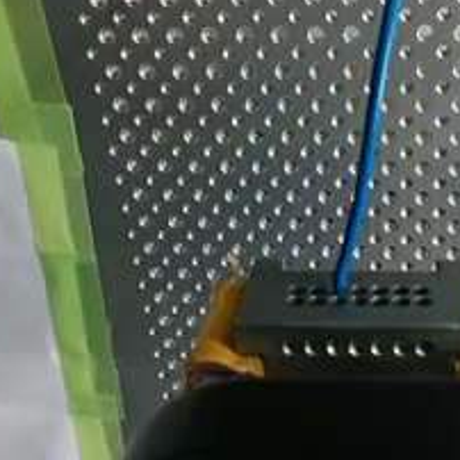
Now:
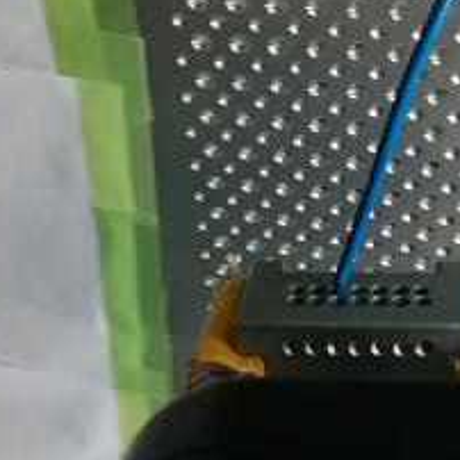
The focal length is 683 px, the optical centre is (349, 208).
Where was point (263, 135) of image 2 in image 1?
[181, 178]
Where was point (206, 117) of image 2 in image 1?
[131, 166]
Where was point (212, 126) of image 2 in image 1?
[137, 173]
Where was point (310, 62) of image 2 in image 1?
[215, 115]
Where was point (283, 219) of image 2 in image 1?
[206, 248]
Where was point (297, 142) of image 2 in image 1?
[211, 182]
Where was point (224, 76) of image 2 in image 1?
[142, 131]
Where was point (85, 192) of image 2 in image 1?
[30, 239]
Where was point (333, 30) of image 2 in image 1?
[232, 87]
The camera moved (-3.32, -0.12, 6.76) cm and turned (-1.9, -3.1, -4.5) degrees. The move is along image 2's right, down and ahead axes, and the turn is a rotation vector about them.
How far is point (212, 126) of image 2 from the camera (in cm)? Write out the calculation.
In image 1: (137, 173)
Lens distortion: small
Corrected for the turn = (137, 173) rotated by (1.9, 3.1, 4.5) degrees = (181, 136)
Disparity in x = 181 - 212 = -31 px
Pixels from centre = 181 - 349 = -168 px
Depth = (focal length * move right - pixels from centre * move ahead) / disparity = (683 * (-3.32) - (-168) * 6.76) / (-31) = (-2267.56 - (-1135.68)) / (-31) = -1131.88 / (-31) = 36.5 cm
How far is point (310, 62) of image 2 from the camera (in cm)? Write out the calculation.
In image 1: (215, 115)
Lens distortion: small
Corrected for the turn = (215, 115) rotated by (1.9, 3.1, 4.5) degrees = (261, 84)
Disparity in x = 261 - 310 = -49 px
Pixels from centre = 261 - 349 = -88 px
Depth = (focal length * move right - pixels from centre * move ahead) / disparity = (683 * (-3.32) - (-88) * 6.76) / (-49) = (-2267.56 - (-594.88)) / (-49) = -1672.68 / (-49) = 34.1 cm
